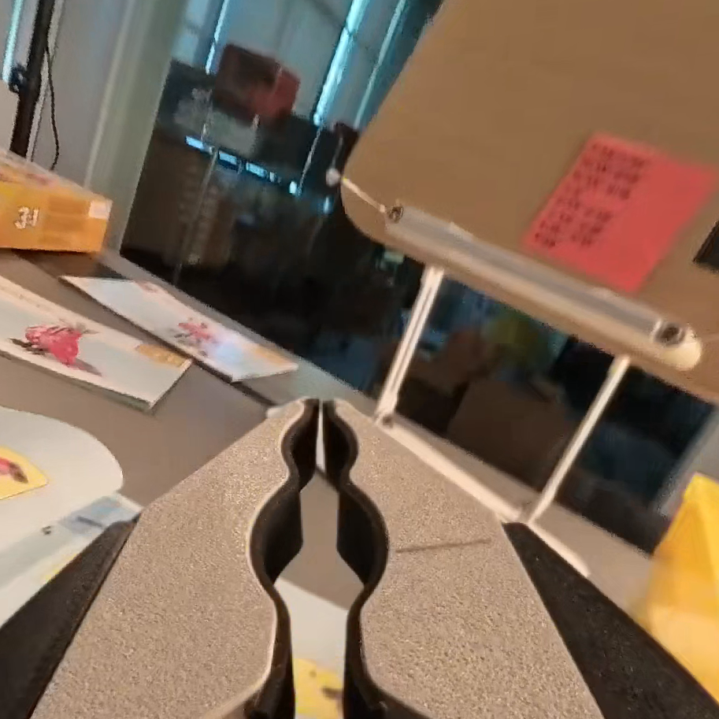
How far does the spot at pixel (497,418) lie from the point of view of this shot?
Answer:
Approximately 9.5 feet.
Can you tell if the spot at pixel (159,450) is more than 1.7 feet away from the camera? (yes/no)
Answer:
No.
Looking at this photo, what's the depth of the spot at pixel (652,238)?
Answer:
Approximately 1.3 feet.
Taking depth into account, what's the distance between the spot at pixel (652,238) and the spot at pixel (497,418)?
Answer:
Approximately 8.4 feet.
How much deeper does the spot at pixel (209,280) sit in the image than the spot at pixel (218,526)?
Answer:
Approximately 13.8 feet.
Range to the spot at pixel (60,109)?
Answer:
Approximately 11.4 feet.
How far does the spot at pixel (209,280) sit from the spot at pixel (218,526)?
Answer:
Approximately 14.2 feet.
